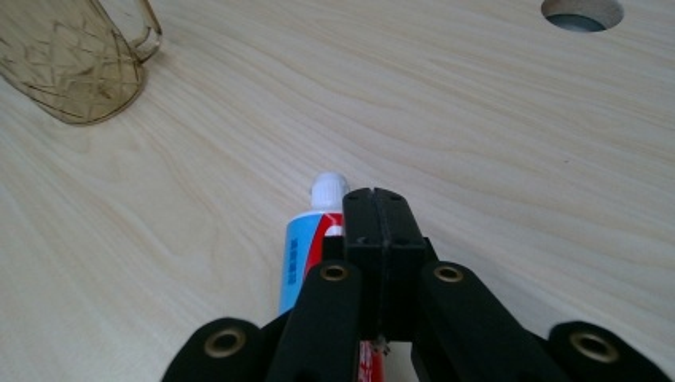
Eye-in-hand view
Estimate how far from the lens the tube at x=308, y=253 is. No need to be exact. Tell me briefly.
0.12 meters or so.
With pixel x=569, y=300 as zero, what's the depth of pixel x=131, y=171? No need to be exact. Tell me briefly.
Roughly 0.07 meters.
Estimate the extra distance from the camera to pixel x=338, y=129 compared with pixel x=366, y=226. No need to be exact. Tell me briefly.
Approximately 0.12 meters.
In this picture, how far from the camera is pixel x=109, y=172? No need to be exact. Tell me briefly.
Looks like 0.22 meters.
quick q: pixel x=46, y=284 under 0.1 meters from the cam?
No.
